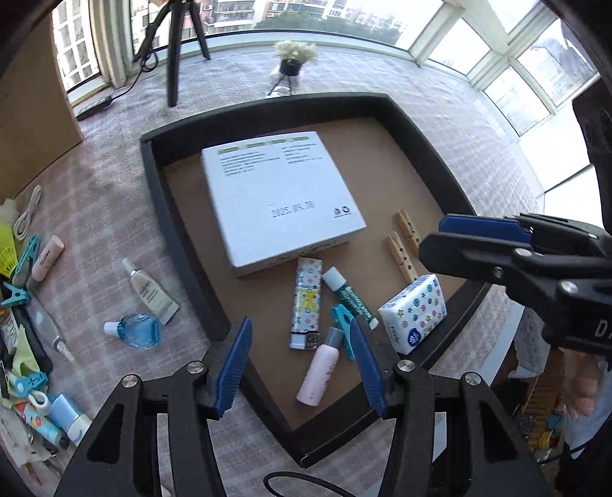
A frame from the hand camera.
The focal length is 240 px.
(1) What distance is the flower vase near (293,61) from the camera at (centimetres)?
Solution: 21.0 centimetres.
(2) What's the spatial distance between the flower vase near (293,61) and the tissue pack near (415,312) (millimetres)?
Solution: 309 millimetres.
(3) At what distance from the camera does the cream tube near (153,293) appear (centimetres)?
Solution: 15.8 centimetres.
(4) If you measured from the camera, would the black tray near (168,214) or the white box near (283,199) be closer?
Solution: The black tray.
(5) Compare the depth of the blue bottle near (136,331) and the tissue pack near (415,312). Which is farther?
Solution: The tissue pack.
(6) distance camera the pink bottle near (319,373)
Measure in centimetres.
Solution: 17.3 centimetres.
